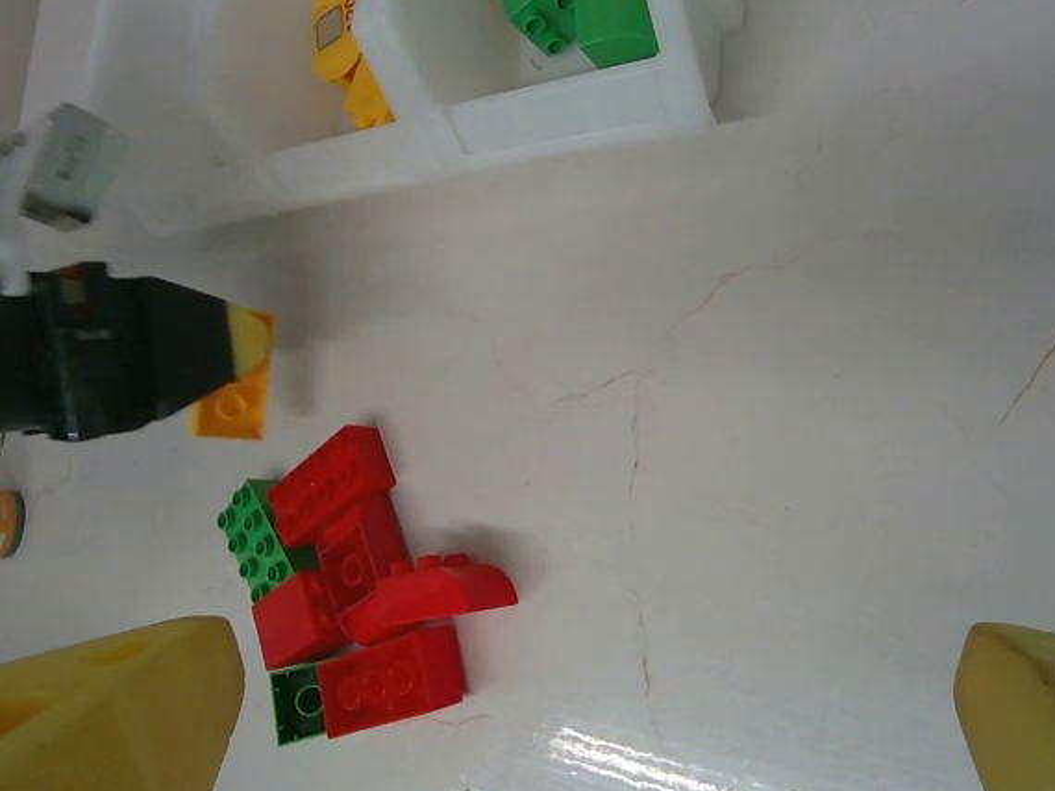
Confirm or deny: the red lego located at x=404, y=678 is wider than 4 cm. (Y/N) N
The red lego located at x=404, y=678 is how far from the camera (cm)? A rough figure will do. approximately 29 cm
